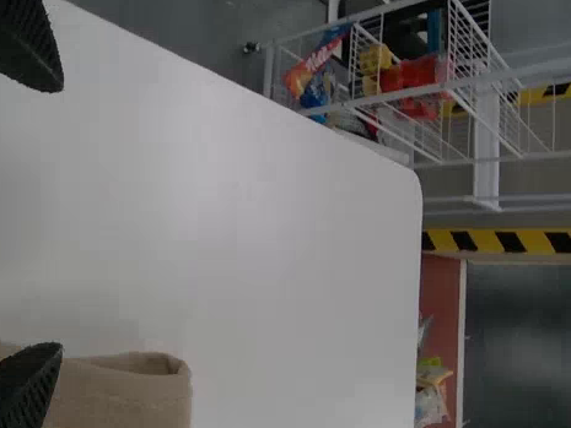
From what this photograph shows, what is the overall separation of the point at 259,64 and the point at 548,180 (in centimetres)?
126.9

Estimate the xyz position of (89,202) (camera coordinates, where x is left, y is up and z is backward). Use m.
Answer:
(0.117, 0.007, -0.280)

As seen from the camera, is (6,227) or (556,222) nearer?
(6,227)

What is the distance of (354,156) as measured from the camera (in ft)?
1.697

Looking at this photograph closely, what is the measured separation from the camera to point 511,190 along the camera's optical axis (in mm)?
2098

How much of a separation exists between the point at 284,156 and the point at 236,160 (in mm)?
61

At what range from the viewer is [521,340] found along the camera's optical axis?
4.033 metres

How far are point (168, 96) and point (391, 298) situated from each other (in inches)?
14.30

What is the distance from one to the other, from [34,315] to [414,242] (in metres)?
0.473

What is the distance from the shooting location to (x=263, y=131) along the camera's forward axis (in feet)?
1.332

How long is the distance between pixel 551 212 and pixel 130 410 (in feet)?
6.751

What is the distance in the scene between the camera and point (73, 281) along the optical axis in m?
0.271

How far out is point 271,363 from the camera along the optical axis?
0.407m

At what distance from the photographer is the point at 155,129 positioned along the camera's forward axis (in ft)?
1.049

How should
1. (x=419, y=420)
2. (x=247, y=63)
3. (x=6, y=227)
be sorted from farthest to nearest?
(x=419, y=420)
(x=247, y=63)
(x=6, y=227)

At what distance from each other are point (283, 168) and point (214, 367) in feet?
0.579

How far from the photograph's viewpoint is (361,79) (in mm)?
1316

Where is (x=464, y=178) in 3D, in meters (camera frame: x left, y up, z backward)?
(-0.799, 0.160, -2.206)

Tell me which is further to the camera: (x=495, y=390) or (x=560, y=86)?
(x=495, y=390)

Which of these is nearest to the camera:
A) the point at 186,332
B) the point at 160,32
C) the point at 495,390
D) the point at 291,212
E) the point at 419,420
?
the point at 186,332

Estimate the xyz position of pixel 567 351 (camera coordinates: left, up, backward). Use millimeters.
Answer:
(-3084, -1507, -5423)

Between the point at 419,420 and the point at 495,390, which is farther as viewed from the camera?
the point at 495,390

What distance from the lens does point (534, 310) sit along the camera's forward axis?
439.8 cm
